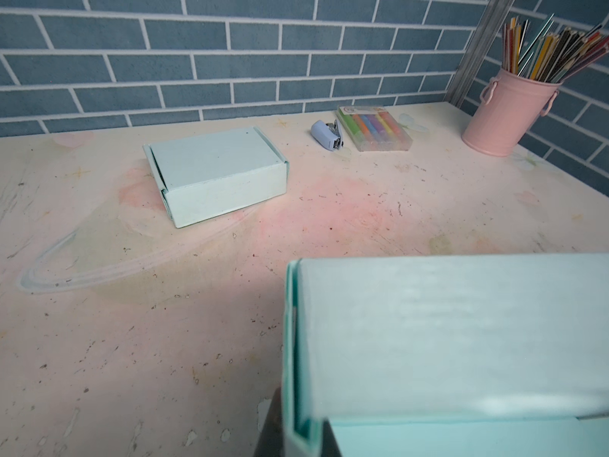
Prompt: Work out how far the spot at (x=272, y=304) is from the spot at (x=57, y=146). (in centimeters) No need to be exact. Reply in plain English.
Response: The straight-line distance between the spot at (x=272, y=304) and the spot at (x=57, y=146) is 41 cm.

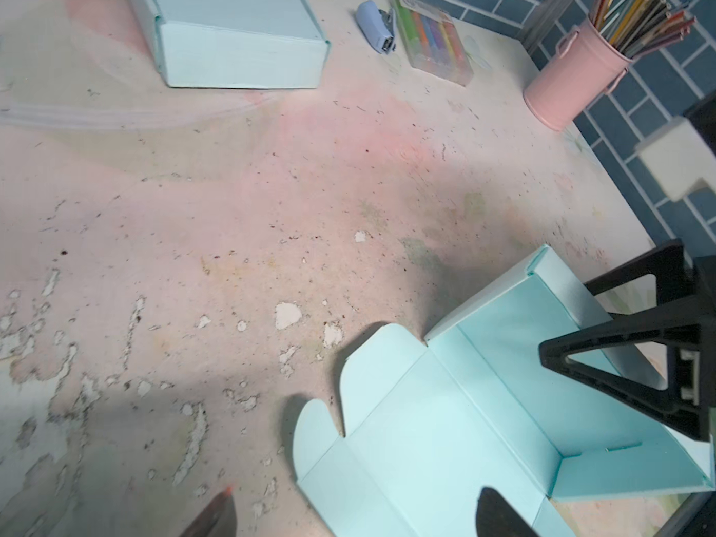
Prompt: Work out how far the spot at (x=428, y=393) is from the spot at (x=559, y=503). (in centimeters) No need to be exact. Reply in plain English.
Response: The straight-line distance between the spot at (x=428, y=393) and the spot at (x=559, y=503) is 13 cm.

